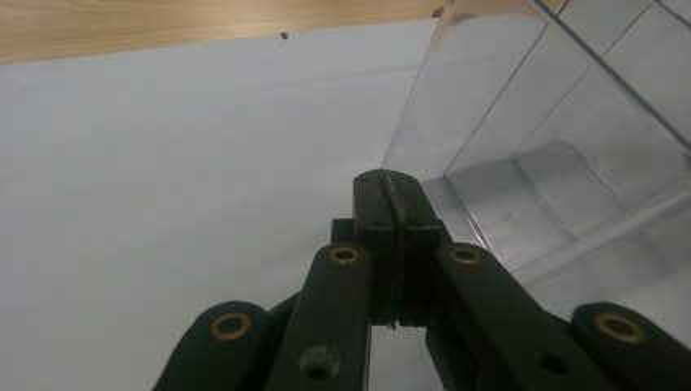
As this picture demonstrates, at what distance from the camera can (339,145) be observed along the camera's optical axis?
169 millimetres

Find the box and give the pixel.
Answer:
[522,123]

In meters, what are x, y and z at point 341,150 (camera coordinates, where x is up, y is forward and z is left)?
(0.021, 0.168, 0.002)

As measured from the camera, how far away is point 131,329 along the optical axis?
0.11 m

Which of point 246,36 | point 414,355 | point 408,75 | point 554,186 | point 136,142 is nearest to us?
point 414,355

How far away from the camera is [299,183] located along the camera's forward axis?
0.15m

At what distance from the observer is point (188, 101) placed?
0.553ft

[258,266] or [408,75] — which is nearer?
[258,266]

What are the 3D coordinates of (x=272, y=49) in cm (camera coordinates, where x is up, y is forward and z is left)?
(8.2, 19.9, 4.1)

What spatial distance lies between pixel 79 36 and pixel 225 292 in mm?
192

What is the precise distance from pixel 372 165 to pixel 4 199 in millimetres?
144

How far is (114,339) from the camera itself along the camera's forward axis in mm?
112

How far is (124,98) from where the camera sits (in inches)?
6.43

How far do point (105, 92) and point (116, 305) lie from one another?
10.3cm

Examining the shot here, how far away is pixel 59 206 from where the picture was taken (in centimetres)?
13.2

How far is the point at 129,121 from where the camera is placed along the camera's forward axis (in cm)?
15.7

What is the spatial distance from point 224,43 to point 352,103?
80 millimetres

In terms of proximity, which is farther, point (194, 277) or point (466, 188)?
point (466, 188)
